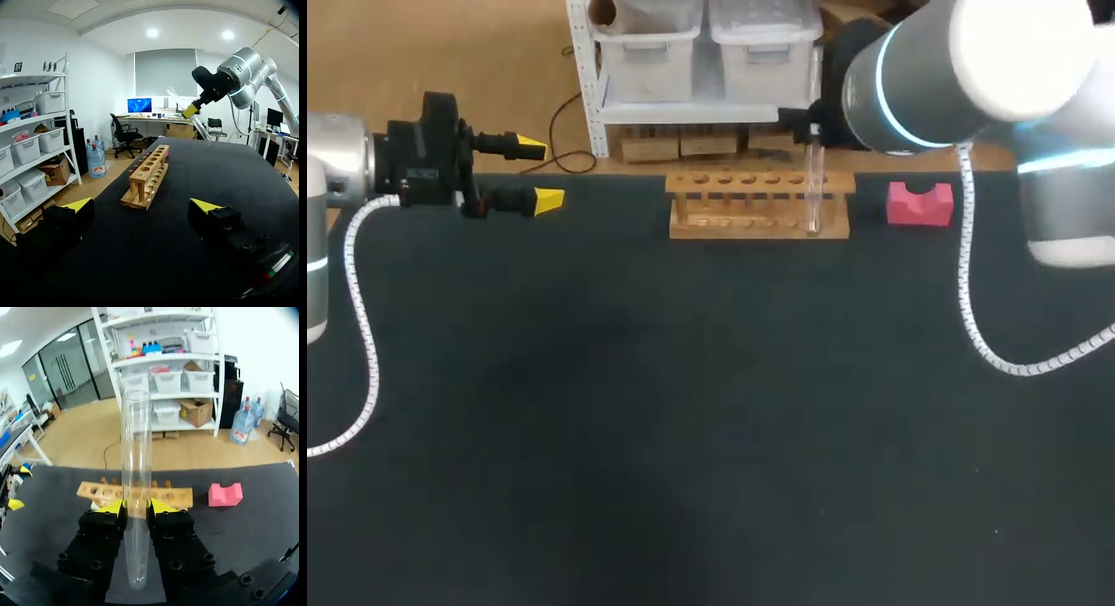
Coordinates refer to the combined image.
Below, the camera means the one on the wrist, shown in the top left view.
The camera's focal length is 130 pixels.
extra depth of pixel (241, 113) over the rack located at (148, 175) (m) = 2.08
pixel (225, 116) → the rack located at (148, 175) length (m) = 2.87
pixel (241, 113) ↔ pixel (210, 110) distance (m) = 0.79
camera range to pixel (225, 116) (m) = 2.47
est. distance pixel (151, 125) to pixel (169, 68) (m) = 1.41
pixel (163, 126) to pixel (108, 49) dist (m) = 2.18
